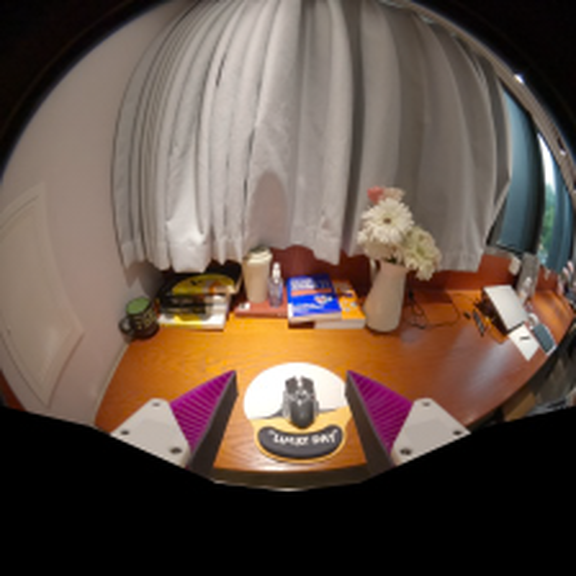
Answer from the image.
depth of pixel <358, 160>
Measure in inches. 20.1 in
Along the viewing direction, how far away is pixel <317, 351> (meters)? 0.567 m
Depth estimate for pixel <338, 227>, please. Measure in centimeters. 53.7 cm
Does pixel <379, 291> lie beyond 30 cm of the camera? yes
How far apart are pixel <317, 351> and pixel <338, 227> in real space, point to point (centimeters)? 31.9 cm
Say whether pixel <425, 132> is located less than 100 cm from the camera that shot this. yes
